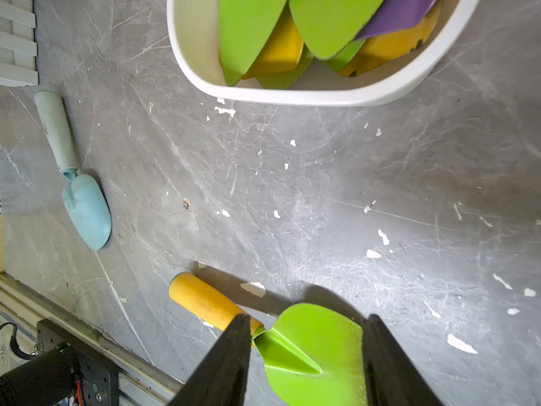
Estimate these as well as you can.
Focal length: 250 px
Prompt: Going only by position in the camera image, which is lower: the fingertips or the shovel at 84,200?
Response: In the camera image, the fingertips appear lower than the shovel at 84,200.

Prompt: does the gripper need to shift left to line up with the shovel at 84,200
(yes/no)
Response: yes

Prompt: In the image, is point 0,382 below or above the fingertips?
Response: In the image, point 0,382 is below the fingertips.

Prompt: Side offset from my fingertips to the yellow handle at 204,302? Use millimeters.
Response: Around 83 millimeters left.

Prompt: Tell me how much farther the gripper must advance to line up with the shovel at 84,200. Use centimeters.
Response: Roughly 19.8 centimeters ahead of the tips.

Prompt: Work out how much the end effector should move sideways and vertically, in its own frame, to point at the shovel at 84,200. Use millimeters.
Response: You'd move 266 millimeters left and 62 millimeters down.

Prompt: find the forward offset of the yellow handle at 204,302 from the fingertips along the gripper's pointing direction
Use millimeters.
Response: 84 millimeters.

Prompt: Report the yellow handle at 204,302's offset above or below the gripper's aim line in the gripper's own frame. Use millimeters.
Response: The gripper should go 88 millimeters down.

